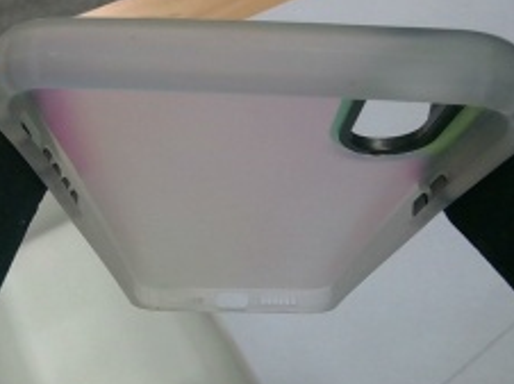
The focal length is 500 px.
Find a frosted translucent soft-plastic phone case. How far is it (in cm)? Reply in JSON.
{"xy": [242, 205], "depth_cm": 10.0}
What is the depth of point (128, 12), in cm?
46.6
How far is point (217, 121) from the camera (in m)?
0.08
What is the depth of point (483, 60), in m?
0.06
